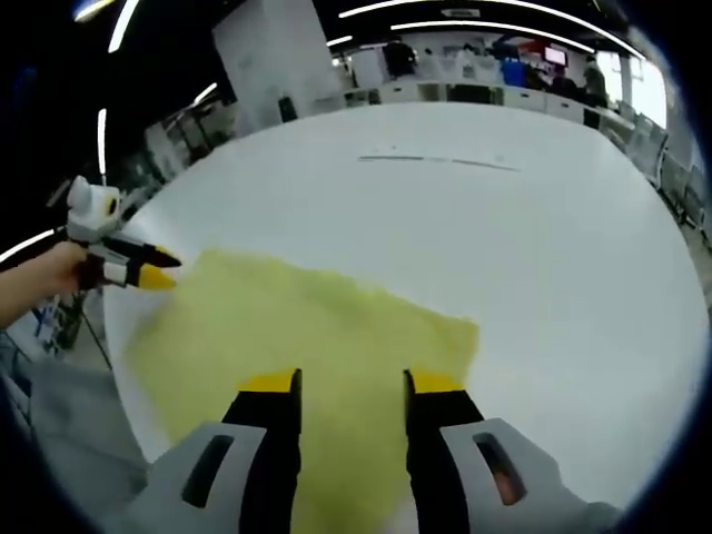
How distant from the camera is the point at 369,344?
15.9 cm

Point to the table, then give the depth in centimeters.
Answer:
(534, 245), 18.1 centimeters

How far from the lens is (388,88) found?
172.5 cm

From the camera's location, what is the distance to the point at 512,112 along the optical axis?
0.515m

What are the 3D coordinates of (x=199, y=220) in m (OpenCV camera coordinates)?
(-0.341, -0.105, 0.442)

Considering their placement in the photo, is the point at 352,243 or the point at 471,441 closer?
the point at 471,441

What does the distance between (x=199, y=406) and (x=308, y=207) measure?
0.927 feet

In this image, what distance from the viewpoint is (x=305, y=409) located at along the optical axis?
0.441 feet

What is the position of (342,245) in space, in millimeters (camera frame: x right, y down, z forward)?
(-11, -24, 251)

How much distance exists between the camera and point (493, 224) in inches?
8.47

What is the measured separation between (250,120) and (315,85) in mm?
1108

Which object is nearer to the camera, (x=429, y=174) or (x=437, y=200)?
(x=437, y=200)

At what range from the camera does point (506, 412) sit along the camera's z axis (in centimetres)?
10.4

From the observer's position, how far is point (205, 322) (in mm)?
215

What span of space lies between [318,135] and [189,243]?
0.497 meters

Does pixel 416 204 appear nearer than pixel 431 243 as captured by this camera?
No

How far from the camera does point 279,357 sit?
0.169 m

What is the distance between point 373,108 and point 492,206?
0.800 m
